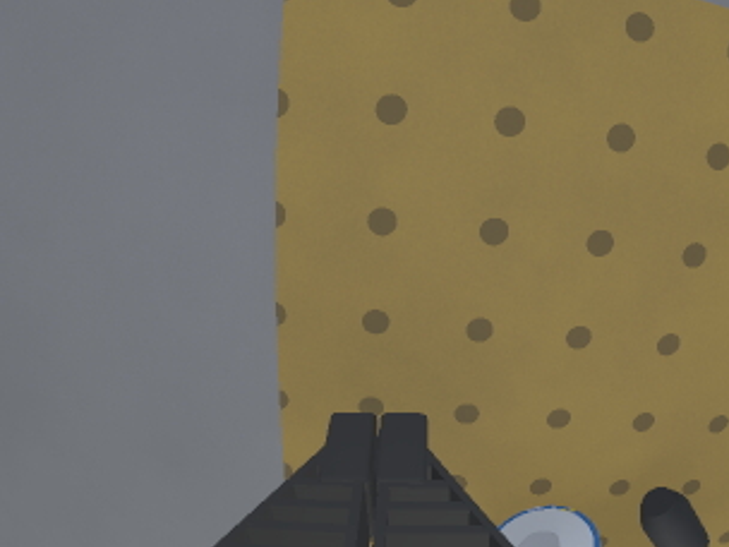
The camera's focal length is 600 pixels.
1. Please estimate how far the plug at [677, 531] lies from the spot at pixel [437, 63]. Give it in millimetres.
137
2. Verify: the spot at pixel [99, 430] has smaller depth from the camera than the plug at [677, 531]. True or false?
False
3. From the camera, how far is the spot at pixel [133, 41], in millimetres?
118
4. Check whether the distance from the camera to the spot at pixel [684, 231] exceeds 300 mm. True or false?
False
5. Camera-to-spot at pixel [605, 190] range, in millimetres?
121
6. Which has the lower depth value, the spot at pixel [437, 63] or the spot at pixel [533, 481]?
spot at pixel [437, 63]
